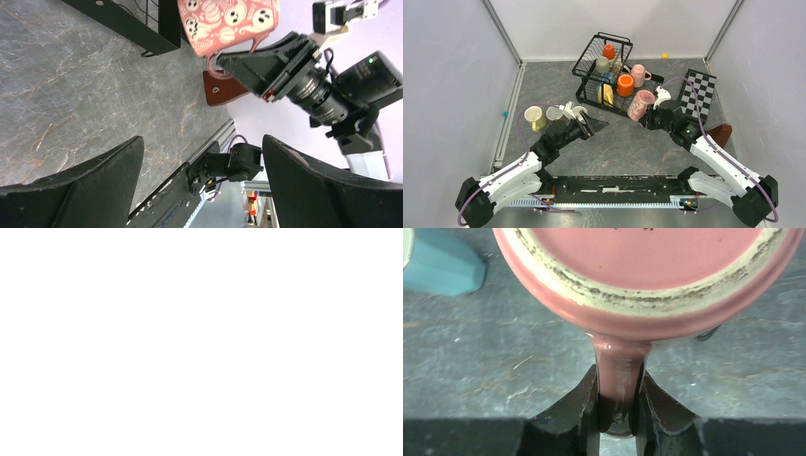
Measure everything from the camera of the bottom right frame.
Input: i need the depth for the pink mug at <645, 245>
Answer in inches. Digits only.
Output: 2.5
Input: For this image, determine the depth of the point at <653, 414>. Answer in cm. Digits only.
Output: 7.9
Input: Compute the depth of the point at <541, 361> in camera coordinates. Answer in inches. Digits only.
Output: 13.9
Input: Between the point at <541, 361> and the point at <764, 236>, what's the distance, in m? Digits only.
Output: 0.319
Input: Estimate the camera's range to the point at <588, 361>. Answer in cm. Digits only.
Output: 32.9
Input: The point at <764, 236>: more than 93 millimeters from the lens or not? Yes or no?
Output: No
